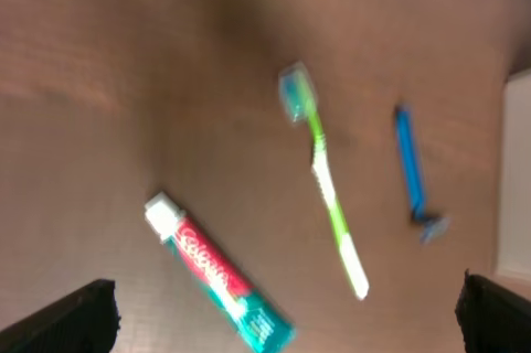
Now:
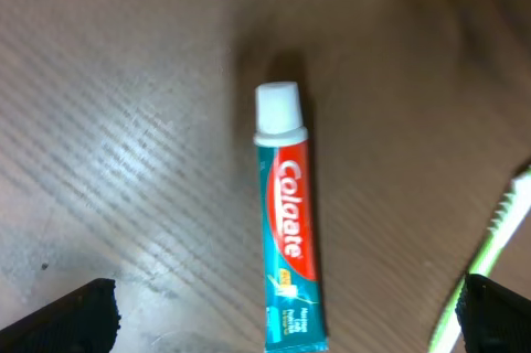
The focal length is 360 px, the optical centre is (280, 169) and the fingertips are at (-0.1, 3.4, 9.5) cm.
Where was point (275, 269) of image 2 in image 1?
[221, 299]
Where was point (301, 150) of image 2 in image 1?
[186, 221]
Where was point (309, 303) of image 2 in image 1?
[259, 309]
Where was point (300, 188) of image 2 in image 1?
[200, 239]
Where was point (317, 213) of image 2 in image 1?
[223, 248]
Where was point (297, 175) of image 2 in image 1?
[193, 234]
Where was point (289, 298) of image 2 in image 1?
[244, 314]
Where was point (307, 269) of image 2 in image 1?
[239, 286]
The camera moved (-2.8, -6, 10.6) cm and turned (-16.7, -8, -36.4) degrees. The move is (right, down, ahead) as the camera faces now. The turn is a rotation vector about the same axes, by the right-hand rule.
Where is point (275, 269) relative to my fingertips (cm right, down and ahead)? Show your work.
Match in image 1: (221, 299)
Lens distortion: small
Without the rotation = (221, 299) rotated by (16.7, 8, 36.4) degrees = (240, 153)
Parallax in y = 153 - 269 = -116 px
Pixels from centre = 153 - 169 = -16 px
Depth = (focal length * move down - pixels from centre * move ahead) / parallax = (360 * (-6) - (-16) * 10.6) / (-116) = (-2160 - (-169.6)) / (-116) = -1990.4 / (-116) = 17.2 cm
Right of the camera = (x - centre x) * depth / focal length = (275 - 280) * 17.2 / 360 = -0.2 cm
Down from the camera = (y - centre y) * depth / focal length = (269 - 169) * 17.2 / 360 = 4.8 cm
From the fingertips = (right, down, depth) - fingertips = (-0.2, 4.8, 17.2) - (-0.1, 3.4, 9.5) = (-0.1, 1.4, 7.7) cm
Between the fingers? no
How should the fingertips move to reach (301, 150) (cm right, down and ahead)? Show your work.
Match in image 1: (186, 221)
Lens distortion: small
Without the rotation = (186, 221) rotated by (16.7, 8, 36.4) degrees = (254, 72)
Parallax in y = 72 - 150 = -78 px
Pixels from centre = 72 - 169 = -97 px
Depth = (focal length * move down - pixels from centre * move ahead) / parallax = (360 * (-6) - (-97) * 10.6) / (-78) = (-2160 - (-1028.2)) / (-78) = -1131.8 / (-78) = 14.5 cm
Right of the camera = (x - centre x) * depth / focal length = (301 - 280) * 14.5 / 360 = 0.8 cm
Down from the camera = (y - centre y) * depth / focal length = (150 - 169) * 14.5 / 360 = -0.8 cm
From the fingertips = (right, down, depth) - fingertips = (0.8, -0.8, 14.5) - (-0.1, 3.4, 9.5) = (0.9, -4.2, 5.0) cm
Between the fingers? no
